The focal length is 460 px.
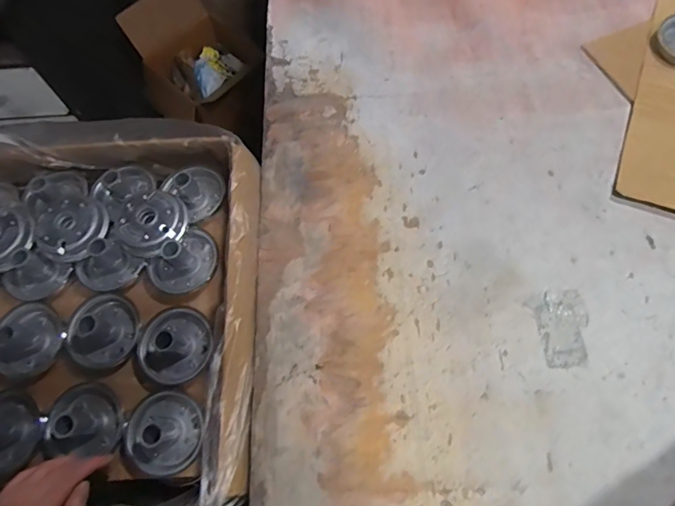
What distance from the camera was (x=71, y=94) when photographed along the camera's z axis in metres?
1.20

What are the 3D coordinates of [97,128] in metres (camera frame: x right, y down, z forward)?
(-0.321, -0.167, 0.629)

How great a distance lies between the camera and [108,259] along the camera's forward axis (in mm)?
607

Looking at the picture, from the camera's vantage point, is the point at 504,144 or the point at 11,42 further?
the point at 11,42

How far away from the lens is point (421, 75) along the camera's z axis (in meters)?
0.68

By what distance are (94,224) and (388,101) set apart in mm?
429

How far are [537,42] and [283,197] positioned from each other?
0.45m

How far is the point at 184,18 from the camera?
1363mm

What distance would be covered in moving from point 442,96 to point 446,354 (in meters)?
0.37

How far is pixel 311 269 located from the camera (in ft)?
1.85

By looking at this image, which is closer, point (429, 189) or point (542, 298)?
point (542, 298)

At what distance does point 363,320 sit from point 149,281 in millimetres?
298

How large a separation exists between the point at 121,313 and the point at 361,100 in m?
0.44

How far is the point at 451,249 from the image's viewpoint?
55.8cm

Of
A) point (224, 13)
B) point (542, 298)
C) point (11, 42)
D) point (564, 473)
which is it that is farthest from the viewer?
point (224, 13)

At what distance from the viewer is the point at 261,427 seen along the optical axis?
19.61 inches

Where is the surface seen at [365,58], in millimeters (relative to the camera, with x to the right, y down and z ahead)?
(42, -293, 697)

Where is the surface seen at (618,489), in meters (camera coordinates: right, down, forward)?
(0.272, 0.228, 0.443)

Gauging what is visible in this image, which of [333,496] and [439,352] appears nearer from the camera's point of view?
[333,496]

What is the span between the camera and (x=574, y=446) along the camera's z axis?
0.46 meters

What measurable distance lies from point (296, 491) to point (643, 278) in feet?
1.47

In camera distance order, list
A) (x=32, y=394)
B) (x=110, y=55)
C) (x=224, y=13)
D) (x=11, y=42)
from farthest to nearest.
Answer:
(x=224, y=13) > (x=110, y=55) > (x=11, y=42) > (x=32, y=394)

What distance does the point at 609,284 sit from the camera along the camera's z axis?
52.7 cm
